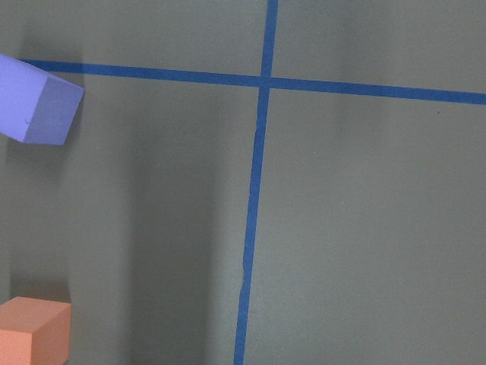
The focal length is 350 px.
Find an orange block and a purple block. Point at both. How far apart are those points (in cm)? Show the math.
Orange block: at (33, 331), depth ≈ 30.7 cm
Purple block: at (38, 99), depth ≈ 29.0 cm
Difference in the image plane ≈ 20.0 cm
Depth difference = 30.7 - 29.0 = 1.7 cm
Distance = √(difference in the image plane² + depth difference²) = √(20.0² + 1.7²) = 20.1 cm
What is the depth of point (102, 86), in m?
0.346
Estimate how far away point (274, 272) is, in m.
0.348
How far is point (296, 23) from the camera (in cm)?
33.1
